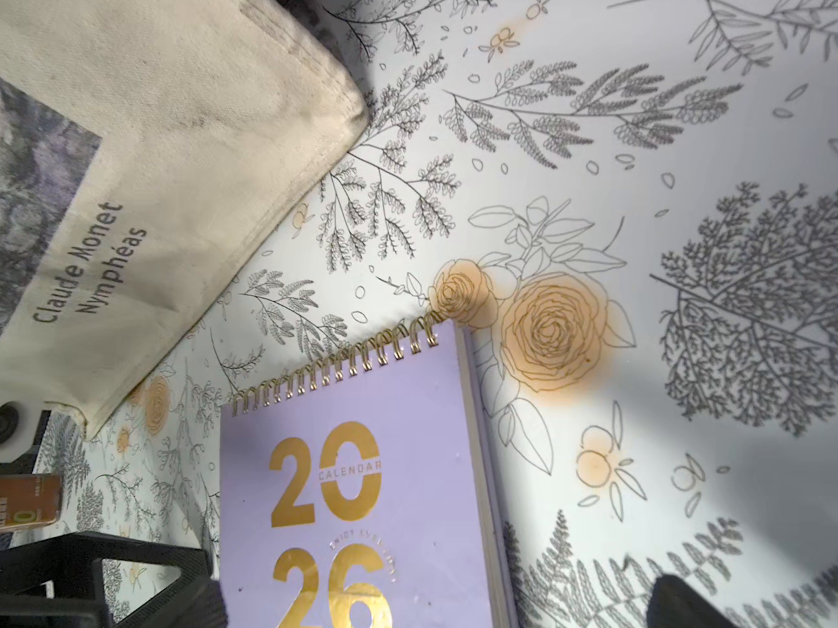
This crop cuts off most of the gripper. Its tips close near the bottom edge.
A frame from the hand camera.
Which do the jaws come closer to, the cover at column 360, row 533 or the cream canvas tote bag at column 139, row 130? Return JSON.
Answer: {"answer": "cover"}
